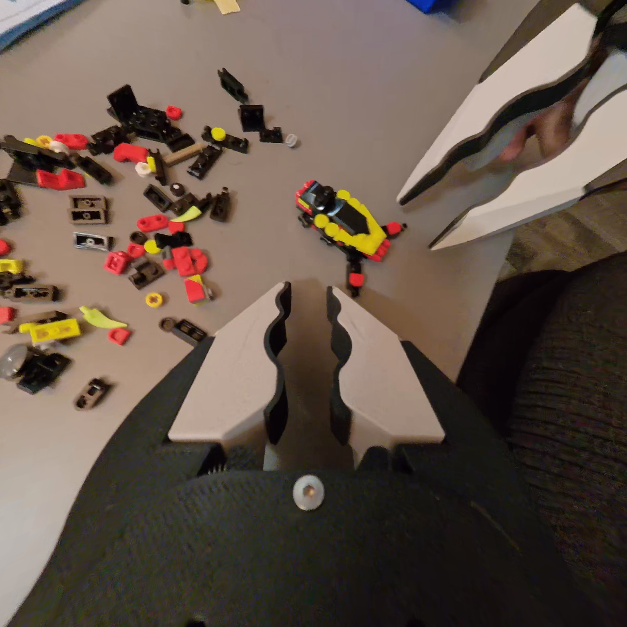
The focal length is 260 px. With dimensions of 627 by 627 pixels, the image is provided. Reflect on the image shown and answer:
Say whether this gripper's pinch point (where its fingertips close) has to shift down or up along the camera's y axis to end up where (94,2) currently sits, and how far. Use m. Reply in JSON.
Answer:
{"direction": "up", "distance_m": 0.195}

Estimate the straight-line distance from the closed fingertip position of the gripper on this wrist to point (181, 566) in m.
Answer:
0.12

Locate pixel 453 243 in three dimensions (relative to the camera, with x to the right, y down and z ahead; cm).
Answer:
(7.8, -3.9, 14.7)

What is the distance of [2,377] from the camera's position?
0.383ft

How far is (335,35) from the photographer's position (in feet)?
0.73

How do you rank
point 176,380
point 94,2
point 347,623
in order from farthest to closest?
point 94,2 > point 176,380 > point 347,623

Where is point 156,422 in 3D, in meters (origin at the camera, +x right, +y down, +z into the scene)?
(-0.040, 0.028, 0.067)

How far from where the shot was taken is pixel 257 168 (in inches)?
6.94

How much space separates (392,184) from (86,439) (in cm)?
23.9

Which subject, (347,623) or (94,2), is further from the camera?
(94,2)

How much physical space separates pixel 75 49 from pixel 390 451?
0.28m

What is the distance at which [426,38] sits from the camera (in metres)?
0.25

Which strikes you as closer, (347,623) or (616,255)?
(347,623)

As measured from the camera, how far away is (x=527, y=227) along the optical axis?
3.987 ft

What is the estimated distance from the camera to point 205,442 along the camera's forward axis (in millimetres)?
63

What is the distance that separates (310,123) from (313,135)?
0.01 meters

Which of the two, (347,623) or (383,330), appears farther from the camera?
(383,330)

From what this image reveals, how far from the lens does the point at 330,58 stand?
215 mm

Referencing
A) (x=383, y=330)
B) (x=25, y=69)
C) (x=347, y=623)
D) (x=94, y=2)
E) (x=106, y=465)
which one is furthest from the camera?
(x=94, y=2)

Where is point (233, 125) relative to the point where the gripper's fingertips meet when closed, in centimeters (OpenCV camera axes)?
(-5.5, -11.5, 2.8)

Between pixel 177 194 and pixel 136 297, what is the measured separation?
0.07m

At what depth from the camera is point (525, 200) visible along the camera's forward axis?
12.5 centimetres

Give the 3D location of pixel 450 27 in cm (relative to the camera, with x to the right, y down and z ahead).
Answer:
(13.5, -28.3, 26.1)

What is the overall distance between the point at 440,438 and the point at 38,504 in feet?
0.54

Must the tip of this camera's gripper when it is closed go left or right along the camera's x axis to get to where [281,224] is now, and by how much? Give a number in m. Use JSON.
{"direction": "left", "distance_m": 0.021}

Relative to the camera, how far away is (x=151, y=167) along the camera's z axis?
154 millimetres

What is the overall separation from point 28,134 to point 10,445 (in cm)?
16.5
